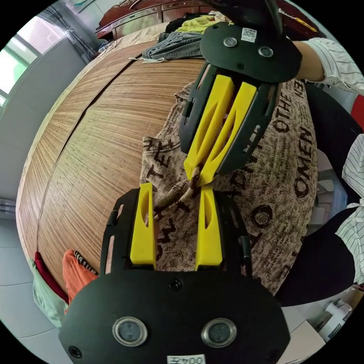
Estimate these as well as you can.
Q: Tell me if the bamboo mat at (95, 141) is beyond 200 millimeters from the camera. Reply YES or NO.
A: YES
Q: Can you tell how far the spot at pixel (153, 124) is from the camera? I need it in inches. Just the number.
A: 13.6
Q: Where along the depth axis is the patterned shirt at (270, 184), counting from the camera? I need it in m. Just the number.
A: 0.218
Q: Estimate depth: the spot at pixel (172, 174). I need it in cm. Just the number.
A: 27.4
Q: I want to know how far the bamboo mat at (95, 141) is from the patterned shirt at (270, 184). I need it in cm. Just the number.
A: 55.5
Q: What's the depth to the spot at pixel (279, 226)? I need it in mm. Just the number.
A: 193
